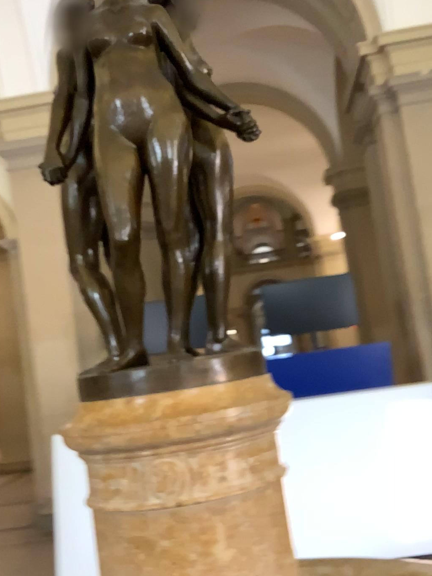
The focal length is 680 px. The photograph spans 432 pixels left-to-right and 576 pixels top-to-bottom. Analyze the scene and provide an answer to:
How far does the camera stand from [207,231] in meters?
1.66

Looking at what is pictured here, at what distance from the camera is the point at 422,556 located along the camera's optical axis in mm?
2272

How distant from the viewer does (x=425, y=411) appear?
15.2 ft

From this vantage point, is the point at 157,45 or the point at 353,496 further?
the point at 353,496

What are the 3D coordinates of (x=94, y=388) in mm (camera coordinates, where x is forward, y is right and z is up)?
(1489, -266, -221)

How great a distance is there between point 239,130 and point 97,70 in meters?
0.34

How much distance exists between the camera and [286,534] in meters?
1.50

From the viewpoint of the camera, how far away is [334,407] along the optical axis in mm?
4693

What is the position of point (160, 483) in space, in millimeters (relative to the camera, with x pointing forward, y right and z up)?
(1369, -112, -394)

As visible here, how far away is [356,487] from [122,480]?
143 inches

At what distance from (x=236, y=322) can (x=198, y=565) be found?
0.57 meters

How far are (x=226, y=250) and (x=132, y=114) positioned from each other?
410 mm

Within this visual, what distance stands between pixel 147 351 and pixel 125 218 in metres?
0.29

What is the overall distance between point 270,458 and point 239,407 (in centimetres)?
15

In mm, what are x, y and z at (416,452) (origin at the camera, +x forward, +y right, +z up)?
(4630, 1370, -1124)

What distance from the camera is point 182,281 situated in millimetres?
1483

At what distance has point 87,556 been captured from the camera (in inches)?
88.2

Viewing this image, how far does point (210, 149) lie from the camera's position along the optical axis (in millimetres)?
1641

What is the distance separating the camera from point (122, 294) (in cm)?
145
